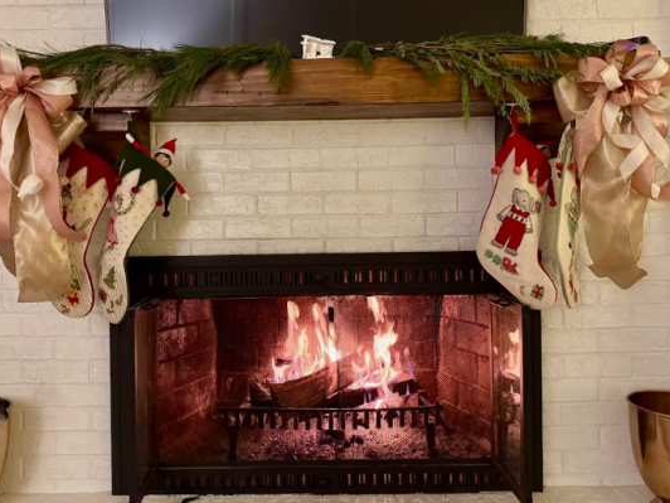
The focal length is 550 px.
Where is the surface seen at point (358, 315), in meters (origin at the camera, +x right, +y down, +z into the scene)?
(0.08, 0.23, 1.97)

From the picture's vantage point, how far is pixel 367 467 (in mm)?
1897

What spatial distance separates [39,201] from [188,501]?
1074 millimetres

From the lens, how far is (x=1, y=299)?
6.21 ft

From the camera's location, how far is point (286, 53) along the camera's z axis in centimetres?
156

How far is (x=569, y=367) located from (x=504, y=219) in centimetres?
63

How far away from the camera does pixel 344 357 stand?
2.00 m

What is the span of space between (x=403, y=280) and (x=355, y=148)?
1.58 ft

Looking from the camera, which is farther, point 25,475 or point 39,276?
point 25,475

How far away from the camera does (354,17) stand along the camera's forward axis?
68.5 inches

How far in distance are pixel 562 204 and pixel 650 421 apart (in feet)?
2.36

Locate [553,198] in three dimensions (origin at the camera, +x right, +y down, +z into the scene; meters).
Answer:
(0.69, -0.17, 1.73)

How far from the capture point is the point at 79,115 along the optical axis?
1620 millimetres

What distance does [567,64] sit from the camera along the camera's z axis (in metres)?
1.60

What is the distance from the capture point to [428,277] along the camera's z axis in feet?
6.12

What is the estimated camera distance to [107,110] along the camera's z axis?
1646 mm

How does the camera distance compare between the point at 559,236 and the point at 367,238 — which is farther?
the point at 367,238

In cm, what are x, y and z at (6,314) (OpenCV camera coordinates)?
(-113, 22, 189)

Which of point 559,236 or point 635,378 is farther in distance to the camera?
point 635,378

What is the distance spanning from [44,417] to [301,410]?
0.89m

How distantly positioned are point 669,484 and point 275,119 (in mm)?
1682
